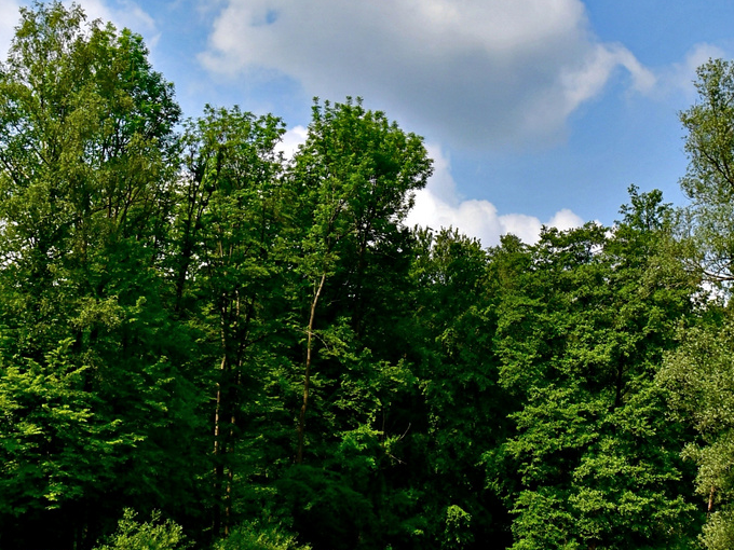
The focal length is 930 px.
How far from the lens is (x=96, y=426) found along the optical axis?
2974cm

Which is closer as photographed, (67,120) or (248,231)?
(67,120)

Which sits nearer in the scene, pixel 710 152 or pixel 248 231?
pixel 710 152

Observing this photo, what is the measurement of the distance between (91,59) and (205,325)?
1120cm

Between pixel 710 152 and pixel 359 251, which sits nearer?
pixel 710 152

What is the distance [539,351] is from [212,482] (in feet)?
50.0

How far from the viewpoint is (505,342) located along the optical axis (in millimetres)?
42336

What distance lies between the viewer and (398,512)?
41.9m

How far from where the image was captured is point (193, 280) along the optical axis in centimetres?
3932

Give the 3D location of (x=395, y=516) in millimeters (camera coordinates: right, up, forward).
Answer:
(1358, -10881, 41557)

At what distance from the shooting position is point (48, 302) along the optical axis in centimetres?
3039

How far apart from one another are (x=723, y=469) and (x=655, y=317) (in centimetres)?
1364

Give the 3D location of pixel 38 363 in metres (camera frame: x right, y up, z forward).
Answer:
(-10.10, -2.81, 29.92)

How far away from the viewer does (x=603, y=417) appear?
38.0 metres

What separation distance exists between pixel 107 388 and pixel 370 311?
1533 centimetres

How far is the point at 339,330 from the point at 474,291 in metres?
10.8

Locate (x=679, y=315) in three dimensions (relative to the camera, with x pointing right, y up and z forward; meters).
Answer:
(13.50, -1.76, 39.03)

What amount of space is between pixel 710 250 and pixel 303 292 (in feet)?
60.0

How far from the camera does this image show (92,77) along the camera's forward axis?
34028mm

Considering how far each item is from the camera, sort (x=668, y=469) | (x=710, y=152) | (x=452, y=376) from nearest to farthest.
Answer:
(x=710, y=152), (x=668, y=469), (x=452, y=376)

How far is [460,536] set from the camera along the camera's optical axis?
41894mm

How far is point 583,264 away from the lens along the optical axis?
42.4 meters

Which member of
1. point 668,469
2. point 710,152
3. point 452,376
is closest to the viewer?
point 710,152
